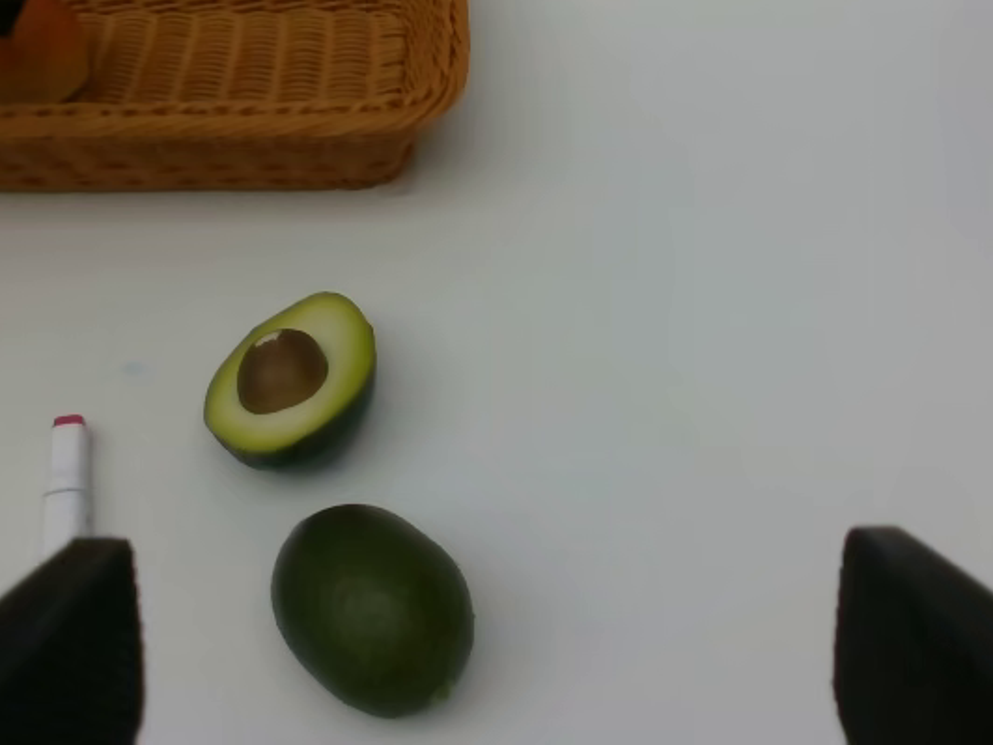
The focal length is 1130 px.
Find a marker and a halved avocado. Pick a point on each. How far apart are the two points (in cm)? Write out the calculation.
Marker: pixel (68, 497), depth ~ 43.5 cm
Halved avocado: pixel (288, 398), depth ~ 42.7 cm
Gap across the image ~ 9.3 cm
Depth gap = 43.5 - 42.7 = 0.8 cm
Distance = sqrt(gap across the image**2 + depth gap**2) = sqrt(9.3**2 + 0.8**2) = 9.3 cm
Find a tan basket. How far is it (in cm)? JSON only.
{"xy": [279, 36], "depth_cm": 64.1}
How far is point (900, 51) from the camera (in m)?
0.64
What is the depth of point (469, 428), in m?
0.47
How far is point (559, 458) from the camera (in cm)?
45.8
